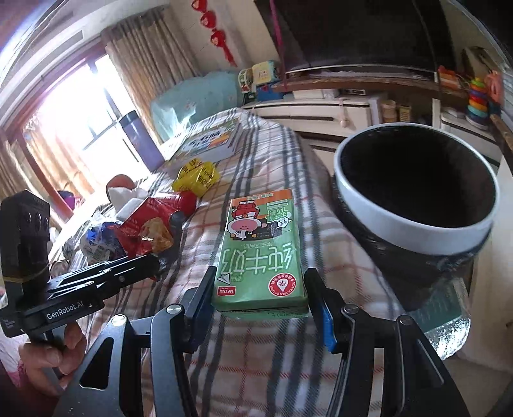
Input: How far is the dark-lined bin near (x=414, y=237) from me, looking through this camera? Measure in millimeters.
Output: 111 mm
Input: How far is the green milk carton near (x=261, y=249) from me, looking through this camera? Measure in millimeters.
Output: 97 mm
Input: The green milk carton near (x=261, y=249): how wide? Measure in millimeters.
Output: 41 mm
